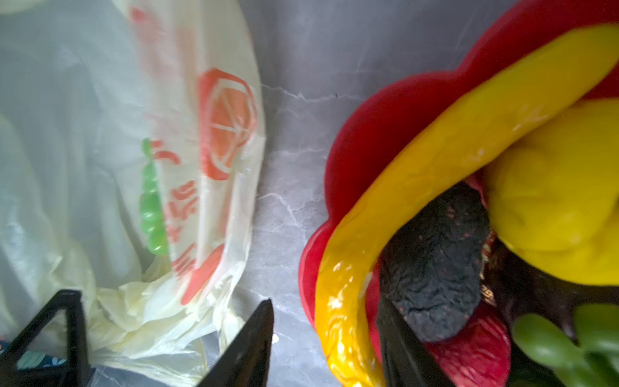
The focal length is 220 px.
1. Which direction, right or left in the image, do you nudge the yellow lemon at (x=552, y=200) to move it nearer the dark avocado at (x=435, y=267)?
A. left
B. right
A
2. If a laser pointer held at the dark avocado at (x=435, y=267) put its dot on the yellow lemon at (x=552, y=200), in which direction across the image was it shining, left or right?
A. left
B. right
B
